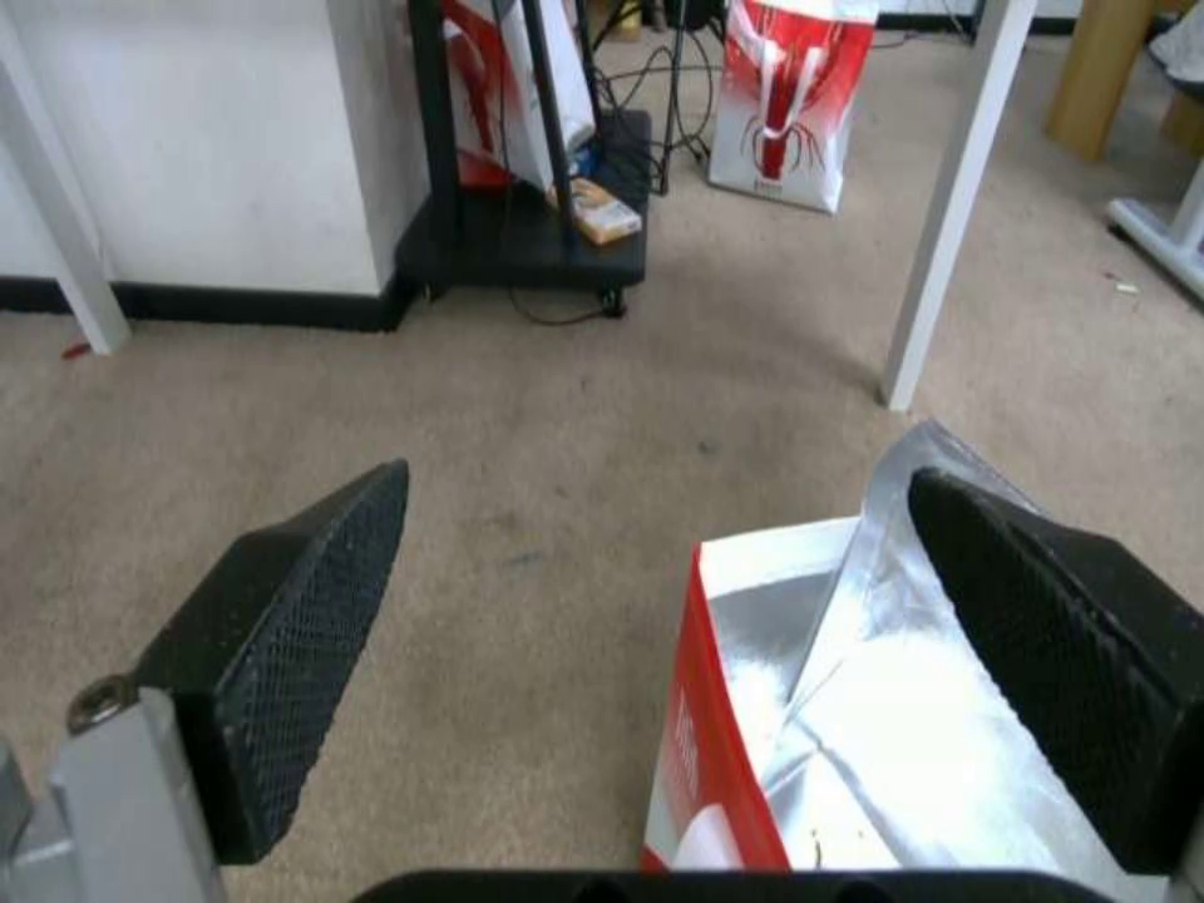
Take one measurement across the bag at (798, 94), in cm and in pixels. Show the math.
Real size ≈ 26.2 cm
Edges: (722, 79), (850, 105)
Apparent size = √((850 − 722)² + (105 − 79)²) = 131 px
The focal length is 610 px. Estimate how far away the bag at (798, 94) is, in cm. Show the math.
Distance from the camera = focal length × real size ÷ apparent size = 610 × 26.2 ÷ 131 = 122.0 cm
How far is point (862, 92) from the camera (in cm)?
190.7
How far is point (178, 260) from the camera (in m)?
0.96
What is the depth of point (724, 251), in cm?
119.7
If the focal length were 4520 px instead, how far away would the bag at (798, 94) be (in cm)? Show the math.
Distance from the camera = focal length × real size ÷ apparent size = 4520 × 26.2 ÷ 131 = 904.0 cm
